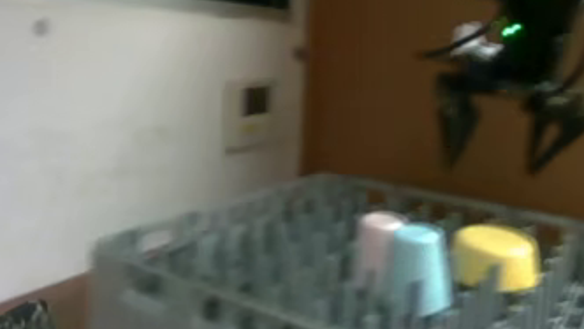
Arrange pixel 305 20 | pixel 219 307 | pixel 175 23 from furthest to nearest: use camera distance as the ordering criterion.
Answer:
pixel 305 20 → pixel 175 23 → pixel 219 307

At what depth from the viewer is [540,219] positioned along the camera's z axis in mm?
830

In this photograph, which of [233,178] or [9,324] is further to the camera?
[233,178]

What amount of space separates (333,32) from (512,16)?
68.4cm

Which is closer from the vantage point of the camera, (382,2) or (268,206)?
(268,206)

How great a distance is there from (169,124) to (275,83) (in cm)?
27.9

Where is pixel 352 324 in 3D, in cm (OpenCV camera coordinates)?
(7.0, 18.0, 65.6)

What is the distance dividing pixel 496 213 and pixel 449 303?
27.5 centimetres

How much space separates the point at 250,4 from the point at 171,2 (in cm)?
20.5

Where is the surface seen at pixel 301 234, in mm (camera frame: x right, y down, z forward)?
(16, 105, 874)

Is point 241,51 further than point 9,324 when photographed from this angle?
Yes

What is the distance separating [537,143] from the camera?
1.839ft

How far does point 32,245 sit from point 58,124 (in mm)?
157

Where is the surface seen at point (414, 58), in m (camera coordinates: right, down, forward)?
(0.230, -0.198, 1.048)

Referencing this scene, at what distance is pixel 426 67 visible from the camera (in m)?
1.04

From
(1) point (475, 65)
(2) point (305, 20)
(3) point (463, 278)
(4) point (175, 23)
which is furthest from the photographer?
(2) point (305, 20)

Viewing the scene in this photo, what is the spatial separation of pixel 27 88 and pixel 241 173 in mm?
445

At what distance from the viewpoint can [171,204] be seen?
94.6 centimetres

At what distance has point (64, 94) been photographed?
2.470 feet

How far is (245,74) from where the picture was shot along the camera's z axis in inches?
40.94

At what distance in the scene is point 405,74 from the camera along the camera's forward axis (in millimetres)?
1067

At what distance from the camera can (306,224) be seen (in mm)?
891

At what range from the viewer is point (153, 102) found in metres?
0.88
